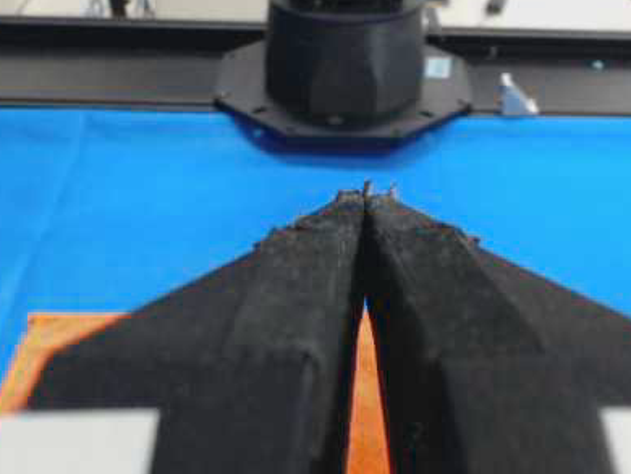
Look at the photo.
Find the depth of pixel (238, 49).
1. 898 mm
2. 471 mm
1
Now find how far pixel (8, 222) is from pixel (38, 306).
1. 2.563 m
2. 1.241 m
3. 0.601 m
3
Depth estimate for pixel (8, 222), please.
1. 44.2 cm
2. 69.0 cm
2
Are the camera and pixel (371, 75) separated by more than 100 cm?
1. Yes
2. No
2
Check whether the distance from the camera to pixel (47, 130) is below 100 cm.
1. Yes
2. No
1
